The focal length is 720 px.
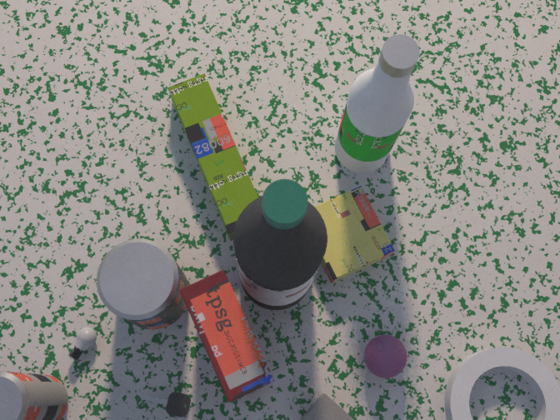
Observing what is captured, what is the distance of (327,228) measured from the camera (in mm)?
741

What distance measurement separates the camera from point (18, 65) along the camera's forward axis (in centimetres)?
80.8

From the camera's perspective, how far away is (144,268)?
645mm

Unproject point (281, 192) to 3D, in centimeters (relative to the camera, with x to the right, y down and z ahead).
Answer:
(0.1, -1.1, 46.7)

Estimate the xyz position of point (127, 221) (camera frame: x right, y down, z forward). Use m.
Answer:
(-0.164, 0.012, 0.767)

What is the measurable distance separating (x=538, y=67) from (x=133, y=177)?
476 mm

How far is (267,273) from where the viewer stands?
558 mm

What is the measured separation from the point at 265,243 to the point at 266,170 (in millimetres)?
264

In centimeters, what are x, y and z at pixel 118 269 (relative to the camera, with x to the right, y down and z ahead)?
(-14.5, 5.4, 64.4)

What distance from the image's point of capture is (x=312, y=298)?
752 mm

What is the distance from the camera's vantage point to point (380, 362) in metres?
0.698

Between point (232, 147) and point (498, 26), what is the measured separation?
0.350 m

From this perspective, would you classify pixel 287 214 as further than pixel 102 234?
No

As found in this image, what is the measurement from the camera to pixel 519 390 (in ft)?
2.409

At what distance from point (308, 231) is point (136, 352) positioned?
290 mm

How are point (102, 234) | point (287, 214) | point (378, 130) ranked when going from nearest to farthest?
point (287, 214) → point (378, 130) → point (102, 234)

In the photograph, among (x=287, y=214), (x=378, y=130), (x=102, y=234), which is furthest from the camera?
(x=102, y=234)

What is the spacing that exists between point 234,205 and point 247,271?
172 mm

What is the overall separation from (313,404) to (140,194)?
0.287 meters

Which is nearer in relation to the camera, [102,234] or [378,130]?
[378,130]

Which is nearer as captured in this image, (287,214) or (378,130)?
(287,214)

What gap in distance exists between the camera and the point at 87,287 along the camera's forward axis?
749mm

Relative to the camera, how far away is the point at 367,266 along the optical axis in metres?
0.755
